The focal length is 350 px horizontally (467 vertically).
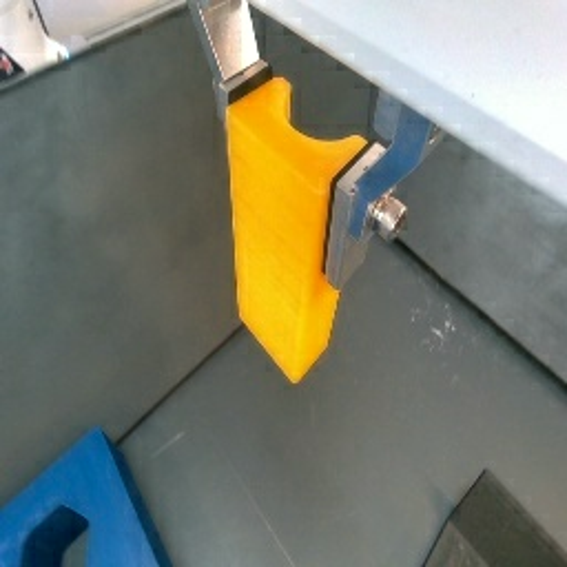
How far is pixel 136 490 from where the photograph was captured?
0.849 feet

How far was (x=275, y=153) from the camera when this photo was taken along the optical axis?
0.12 metres

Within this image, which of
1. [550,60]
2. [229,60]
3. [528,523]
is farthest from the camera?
[528,523]

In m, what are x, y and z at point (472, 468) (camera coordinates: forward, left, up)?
(0.280, -0.160, -0.114)

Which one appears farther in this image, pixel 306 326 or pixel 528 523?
pixel 528 523

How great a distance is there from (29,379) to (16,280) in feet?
0.18

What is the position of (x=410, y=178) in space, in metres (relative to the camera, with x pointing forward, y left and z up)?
(0.378, -0.147, 0.087)

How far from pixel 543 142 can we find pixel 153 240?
0.27 m

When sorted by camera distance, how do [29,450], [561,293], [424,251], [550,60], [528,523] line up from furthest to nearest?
[424,251]
[561,293]
[29,450]
[528,523]
[550,60]

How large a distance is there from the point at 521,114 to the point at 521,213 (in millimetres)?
321

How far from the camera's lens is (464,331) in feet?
1.11

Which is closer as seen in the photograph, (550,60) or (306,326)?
(550,60)

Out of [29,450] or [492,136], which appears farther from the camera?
[29,450]

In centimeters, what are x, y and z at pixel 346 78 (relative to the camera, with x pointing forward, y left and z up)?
(38.6, -7.8, 17.3)

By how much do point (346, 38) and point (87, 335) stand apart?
0.26 metres

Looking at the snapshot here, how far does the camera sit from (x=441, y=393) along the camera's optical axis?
0.31 meters

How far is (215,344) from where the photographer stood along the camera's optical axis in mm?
321

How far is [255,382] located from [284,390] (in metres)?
0.03

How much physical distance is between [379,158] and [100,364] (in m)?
0.25

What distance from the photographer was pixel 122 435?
28.5 centimetres

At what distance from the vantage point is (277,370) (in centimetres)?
32.1

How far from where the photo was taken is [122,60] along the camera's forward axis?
0.27 m

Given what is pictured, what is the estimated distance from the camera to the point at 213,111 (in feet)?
1.02
